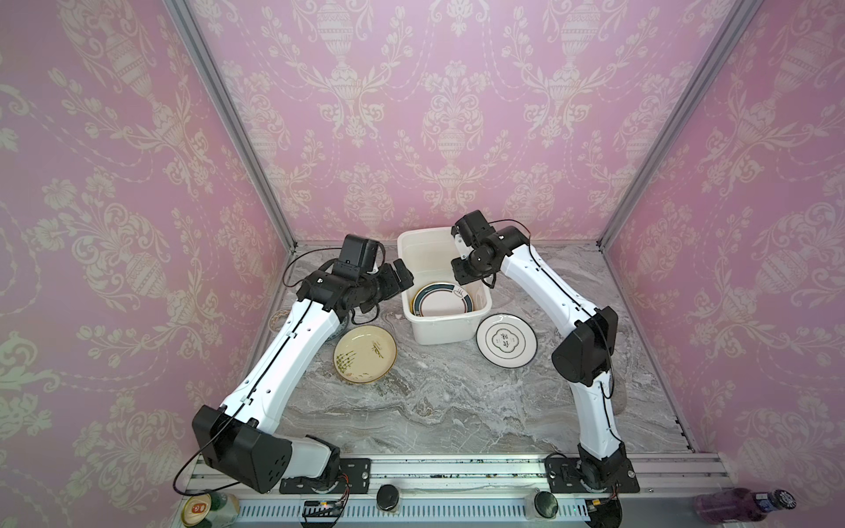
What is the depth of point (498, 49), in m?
0.783
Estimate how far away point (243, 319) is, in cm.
96.8
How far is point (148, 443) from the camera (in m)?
0.649
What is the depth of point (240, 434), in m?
0.388
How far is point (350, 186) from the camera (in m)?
1.082
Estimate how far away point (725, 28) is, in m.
0.729
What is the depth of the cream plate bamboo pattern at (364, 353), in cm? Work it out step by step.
Actual size ≈ 19.3 cm
Edges: (331, 353), (398, 353)
Apparent size = 398 - 331 = 67 px
Focal length ≈ 330 px
Depth = focal length · actual size / apparent size = 330 · 19.3 / 67 = 95.1 cm
